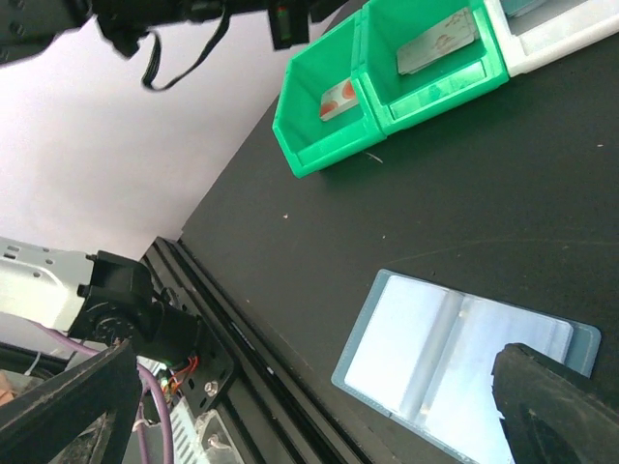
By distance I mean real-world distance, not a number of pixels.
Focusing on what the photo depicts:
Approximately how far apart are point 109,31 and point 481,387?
1.072 feet

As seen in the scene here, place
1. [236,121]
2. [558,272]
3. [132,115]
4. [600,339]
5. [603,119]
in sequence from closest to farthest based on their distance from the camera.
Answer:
[600,339] → [558,272] → [603,119] → [132,115] → [236,121]

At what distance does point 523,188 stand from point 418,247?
9.4cm

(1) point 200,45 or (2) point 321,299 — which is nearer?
(2) point 321,299

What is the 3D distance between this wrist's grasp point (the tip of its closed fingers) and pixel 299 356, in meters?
0.27

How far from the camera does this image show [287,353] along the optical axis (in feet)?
1.20

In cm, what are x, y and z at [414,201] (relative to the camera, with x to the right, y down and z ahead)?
(10.2, -3.0, 35.5)

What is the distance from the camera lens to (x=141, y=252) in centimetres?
70.8

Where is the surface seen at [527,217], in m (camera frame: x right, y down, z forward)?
(0.165, -0.012, 0.279)

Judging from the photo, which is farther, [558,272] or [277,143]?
[277,143]

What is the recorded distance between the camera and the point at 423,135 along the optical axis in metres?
0.39

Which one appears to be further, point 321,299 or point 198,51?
point 198,51

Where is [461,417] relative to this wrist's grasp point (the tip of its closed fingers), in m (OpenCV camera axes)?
(0.094, 0.080, 0.136)

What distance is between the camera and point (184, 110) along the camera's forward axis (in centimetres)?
66.7

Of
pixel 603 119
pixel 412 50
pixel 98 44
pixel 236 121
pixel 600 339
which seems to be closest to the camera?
pixel 600 339

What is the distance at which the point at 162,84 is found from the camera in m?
0.64

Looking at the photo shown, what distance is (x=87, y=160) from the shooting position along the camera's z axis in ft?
2.01

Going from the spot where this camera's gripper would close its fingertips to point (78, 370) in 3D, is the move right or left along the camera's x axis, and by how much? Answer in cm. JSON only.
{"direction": "left", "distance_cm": 4.9}

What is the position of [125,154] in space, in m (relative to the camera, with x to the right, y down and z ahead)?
(-0.306, -0.134, 0.639)

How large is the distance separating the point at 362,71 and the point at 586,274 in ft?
0.85

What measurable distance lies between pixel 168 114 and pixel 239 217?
25.3cm

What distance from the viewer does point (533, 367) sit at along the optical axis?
0.08 meters

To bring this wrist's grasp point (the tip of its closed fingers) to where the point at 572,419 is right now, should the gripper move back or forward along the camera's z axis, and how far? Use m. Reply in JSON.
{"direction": "back", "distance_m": 0.029}

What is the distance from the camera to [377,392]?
27.4 cm

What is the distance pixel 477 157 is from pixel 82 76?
575 mm

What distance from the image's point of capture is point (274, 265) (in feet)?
1.46

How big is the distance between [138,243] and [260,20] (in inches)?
18.36
